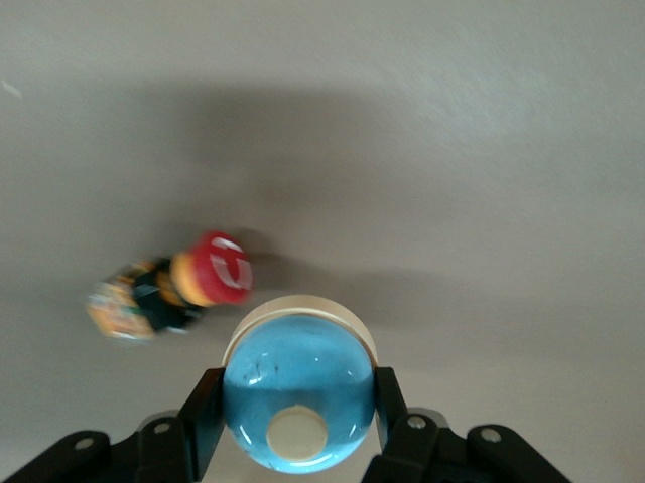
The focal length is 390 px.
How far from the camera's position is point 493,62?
6.91 inches

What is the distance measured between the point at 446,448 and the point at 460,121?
0.465 ft

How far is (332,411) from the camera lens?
13.5 centimetres

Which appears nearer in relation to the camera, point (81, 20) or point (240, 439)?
point (240, 439)

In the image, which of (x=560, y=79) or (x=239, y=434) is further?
(x=560, y=79)

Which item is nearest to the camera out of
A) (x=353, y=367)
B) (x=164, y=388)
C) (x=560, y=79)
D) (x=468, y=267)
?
(x=353, y=367)

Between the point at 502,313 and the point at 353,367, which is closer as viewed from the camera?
the point at 353,367

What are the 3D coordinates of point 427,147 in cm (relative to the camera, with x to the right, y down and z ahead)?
(5.0, -4.7, 18.9)

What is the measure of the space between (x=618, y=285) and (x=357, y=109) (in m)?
0.165

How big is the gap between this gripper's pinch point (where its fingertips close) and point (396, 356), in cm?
8.3

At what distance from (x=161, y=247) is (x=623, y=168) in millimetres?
239

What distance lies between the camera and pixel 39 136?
0.201 metres

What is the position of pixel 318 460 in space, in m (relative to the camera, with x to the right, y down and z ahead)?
(-0.002, 0.077, 0.136)

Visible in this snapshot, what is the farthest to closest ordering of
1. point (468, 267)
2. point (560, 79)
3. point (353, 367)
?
point (468, 267) > point (560, 79) > point (353, 367)

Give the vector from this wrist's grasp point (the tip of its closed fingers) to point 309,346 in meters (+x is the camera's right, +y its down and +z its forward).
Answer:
(0.006, -0.023, -0.025)

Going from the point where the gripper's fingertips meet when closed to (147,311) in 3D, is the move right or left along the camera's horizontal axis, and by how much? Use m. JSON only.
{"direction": "left", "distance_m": 0.079}

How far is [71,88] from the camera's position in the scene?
0.630ft

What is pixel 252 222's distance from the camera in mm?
208

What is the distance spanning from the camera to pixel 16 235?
0.721 ft

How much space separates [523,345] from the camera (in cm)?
22.0

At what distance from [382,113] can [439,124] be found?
0.092 feet

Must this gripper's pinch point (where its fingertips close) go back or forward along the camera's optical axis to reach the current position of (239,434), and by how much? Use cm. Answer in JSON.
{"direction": "back", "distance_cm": 2.3}

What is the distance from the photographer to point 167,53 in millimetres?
184

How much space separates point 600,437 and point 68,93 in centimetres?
35.6

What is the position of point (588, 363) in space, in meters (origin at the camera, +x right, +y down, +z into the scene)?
(0.150, 0.069, 0.220)

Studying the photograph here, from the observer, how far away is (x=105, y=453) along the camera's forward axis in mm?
104
